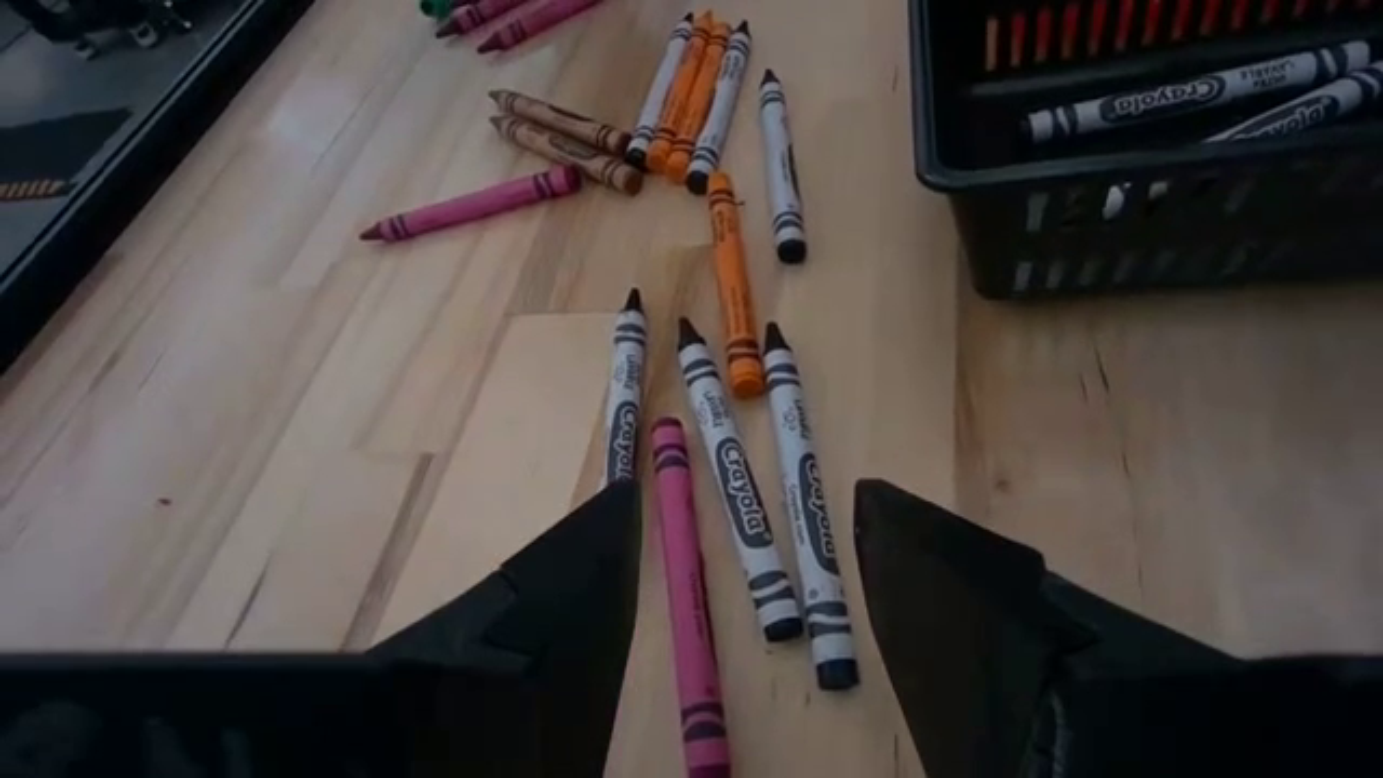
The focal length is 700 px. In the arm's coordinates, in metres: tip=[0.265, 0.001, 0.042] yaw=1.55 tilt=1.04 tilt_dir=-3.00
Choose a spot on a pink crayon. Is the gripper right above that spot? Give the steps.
Pink crayon: at (688, 584)
Spot straight below the gripper: (803, 615)
Offset right in the picture: about -0.024 m
Offset up in the picture: about 0.010 m
Picture right, in the arm's axes = (cos(yaw), sin(yaw)) = (cos(1.55), sin(1.55)) = (0.021, 1.000)
Picture up, in the arm's axes = (-sin(yaw), cos(yaw)) = (-1.000, 0.021)
Move = offset right * picture right + offset up * picture up = -0.024 * (0.021, 1.000) + 0.010 * (-1.000, 0.021) = (-0.011, -0.024) m
New position = tip + move = (0.265, 0.001) + (-0.011, -0.024) = (0.254, -0.023) m
Distance to move = sqrt((-0.011)^2 + (-0.024)^2) = 0.026 m
Lined up (within 0.02 m)? 0.026 >= 0.02, so no
